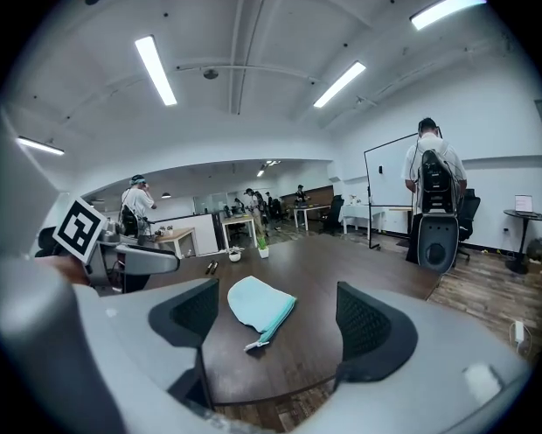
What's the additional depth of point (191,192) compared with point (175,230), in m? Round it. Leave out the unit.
2.1
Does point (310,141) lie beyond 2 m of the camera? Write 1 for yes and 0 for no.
1
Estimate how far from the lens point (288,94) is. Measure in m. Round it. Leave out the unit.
2.2
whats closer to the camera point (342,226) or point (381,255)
point (381,255)
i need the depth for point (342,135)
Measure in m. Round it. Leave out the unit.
3.0
